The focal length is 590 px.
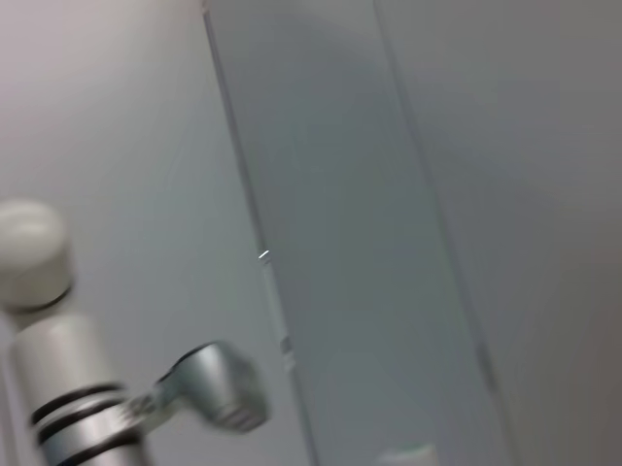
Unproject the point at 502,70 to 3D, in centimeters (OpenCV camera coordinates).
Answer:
(17.7, -15.7, 56.6)

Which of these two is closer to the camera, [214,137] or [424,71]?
[424,71]

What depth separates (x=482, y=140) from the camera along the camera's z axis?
592 mm

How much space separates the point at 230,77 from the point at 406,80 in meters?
0.44

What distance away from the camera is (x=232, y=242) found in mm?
965

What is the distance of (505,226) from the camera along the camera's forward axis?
579 millimetres

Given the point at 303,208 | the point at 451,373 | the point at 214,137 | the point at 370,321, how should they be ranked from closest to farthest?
the point at 451,373
the point at 370,321
the point at 303,208
the point at 214,137

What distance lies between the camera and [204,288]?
0.92m

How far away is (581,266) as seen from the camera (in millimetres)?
520

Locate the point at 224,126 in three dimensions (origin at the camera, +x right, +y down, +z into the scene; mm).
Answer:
(-162, -187, 1025)

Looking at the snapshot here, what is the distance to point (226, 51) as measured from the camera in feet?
3.38

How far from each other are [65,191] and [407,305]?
0.52m

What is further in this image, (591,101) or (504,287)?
(504,287)

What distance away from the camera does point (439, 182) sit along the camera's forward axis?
64.3 cm

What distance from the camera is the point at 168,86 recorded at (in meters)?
0.99

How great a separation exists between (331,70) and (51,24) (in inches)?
18.37

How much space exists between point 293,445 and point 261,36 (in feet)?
2.10

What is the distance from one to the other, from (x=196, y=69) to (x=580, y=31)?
695 mm

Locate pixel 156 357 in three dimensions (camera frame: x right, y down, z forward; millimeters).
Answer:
(-231, 178, 851)

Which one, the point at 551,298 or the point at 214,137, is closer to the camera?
the point at 551,298

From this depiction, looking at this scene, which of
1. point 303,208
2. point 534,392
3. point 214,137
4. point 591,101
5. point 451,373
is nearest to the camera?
point 591,101

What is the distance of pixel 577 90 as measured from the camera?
0.51 m

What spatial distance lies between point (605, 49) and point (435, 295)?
0.993 ft
